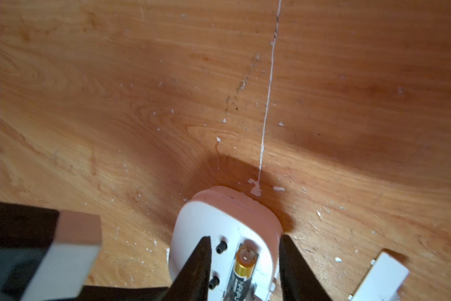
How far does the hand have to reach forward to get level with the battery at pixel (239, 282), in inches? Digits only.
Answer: 0.4
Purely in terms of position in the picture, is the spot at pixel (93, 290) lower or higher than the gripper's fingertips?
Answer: lower
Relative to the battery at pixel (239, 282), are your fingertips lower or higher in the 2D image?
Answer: higher
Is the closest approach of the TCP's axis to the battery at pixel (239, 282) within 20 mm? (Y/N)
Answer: N
